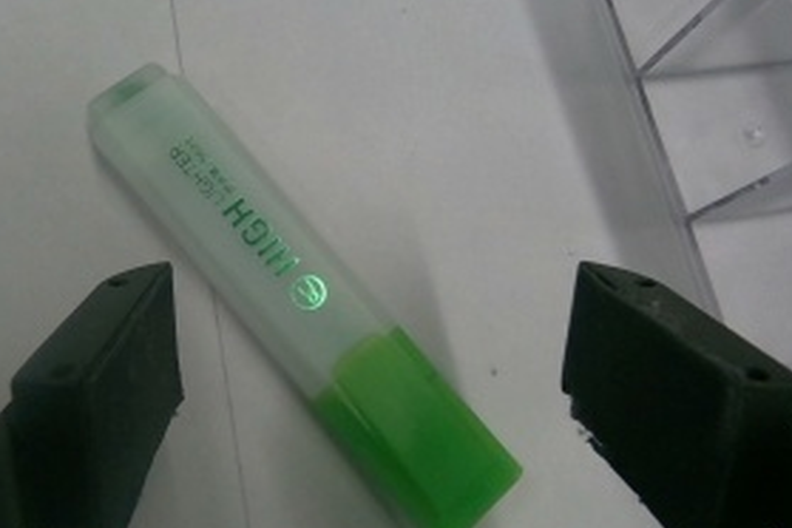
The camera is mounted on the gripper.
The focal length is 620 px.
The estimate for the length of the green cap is 41 mm.
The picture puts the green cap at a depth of 122 mm.
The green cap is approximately 24 mm in width.
